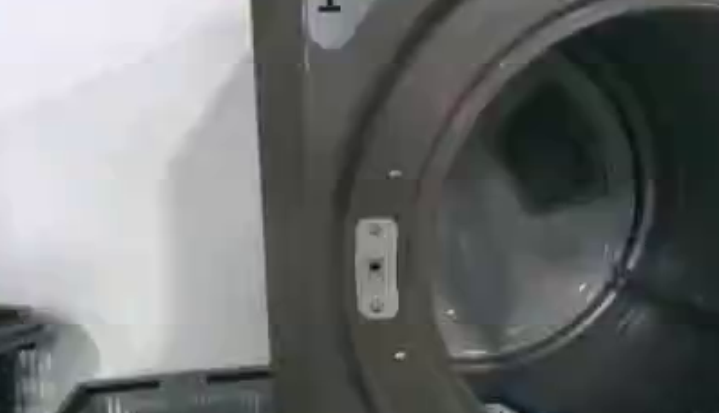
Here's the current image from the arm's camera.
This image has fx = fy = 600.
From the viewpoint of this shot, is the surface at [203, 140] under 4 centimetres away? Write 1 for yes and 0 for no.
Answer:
0
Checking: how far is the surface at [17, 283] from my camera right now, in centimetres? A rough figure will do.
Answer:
7 centimetres
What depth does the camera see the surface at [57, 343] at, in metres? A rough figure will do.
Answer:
0.07 metres
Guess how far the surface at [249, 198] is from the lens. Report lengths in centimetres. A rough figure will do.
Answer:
8 centimetres
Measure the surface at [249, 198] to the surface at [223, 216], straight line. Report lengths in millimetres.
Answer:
4 millimetres
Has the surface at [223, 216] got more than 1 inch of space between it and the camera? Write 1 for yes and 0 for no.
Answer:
1
